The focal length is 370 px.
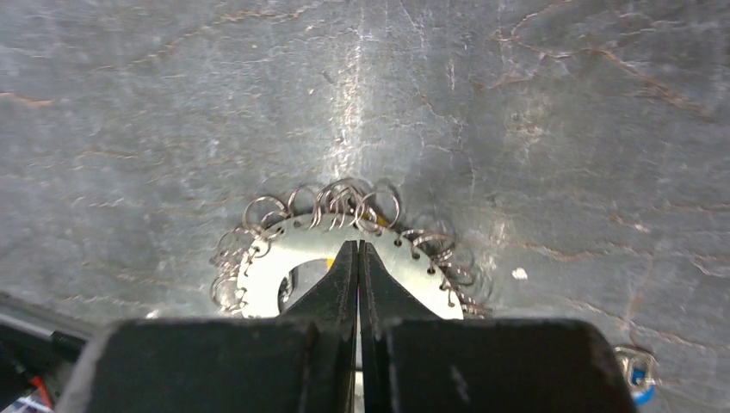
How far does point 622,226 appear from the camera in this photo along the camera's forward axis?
0.163 m

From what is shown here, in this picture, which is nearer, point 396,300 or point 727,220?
point 396,300

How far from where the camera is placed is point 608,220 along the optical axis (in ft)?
0.538

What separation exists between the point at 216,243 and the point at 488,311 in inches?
6.49

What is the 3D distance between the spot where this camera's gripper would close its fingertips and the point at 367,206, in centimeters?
4.7

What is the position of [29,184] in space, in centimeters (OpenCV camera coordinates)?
(-23.2, -1.6, 25.5)

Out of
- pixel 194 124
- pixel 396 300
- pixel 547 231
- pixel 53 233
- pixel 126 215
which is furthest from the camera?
pixel 53 233

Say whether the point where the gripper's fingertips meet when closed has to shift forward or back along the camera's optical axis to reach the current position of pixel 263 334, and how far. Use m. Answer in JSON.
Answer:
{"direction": "back", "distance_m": 0.116}

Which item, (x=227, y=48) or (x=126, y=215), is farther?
(x=126, y=215)

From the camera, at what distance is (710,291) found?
16.4 centimetres

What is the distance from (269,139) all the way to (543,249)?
0.482ft

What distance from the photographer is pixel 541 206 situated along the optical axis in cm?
16.9

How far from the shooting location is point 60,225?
0.264m

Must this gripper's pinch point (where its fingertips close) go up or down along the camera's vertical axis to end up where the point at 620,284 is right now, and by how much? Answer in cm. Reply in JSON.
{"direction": "down", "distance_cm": 1.9}

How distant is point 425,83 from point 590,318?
14.2 centimetres

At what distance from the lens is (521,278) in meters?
0.186

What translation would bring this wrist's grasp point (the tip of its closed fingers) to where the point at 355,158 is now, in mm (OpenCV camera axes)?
(-2, -42, 35)

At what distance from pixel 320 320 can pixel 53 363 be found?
0.378m

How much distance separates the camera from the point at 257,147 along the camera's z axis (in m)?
0.196

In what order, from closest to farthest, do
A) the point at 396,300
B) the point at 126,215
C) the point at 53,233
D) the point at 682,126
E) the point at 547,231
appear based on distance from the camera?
1. the point at 396,300
2. the point at 682,126
3. the point at 547,231
4. the point at 126,215
5. the point at 53,233

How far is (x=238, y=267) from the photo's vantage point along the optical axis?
0.765 ft

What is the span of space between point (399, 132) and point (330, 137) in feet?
0.113

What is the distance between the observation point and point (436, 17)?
0.495 feet

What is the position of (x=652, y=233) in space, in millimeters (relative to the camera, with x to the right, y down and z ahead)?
(127, 12, 161)

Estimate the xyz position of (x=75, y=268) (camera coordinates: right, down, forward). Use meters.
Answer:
(-0.219, 0.046, 0.279)

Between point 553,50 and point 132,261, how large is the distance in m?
0.281

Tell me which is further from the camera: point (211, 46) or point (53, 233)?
point (53, 233)
